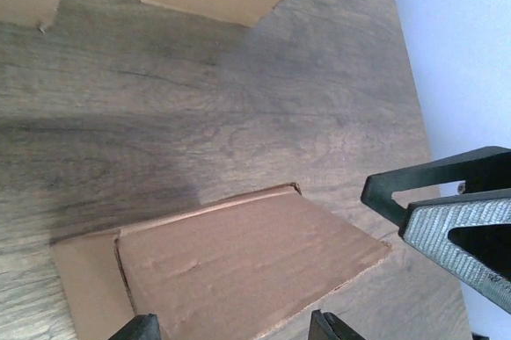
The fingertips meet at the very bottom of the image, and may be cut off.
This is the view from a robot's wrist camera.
The gap from the gripper tips to the box near [224, 270] is around 3.7 cm.
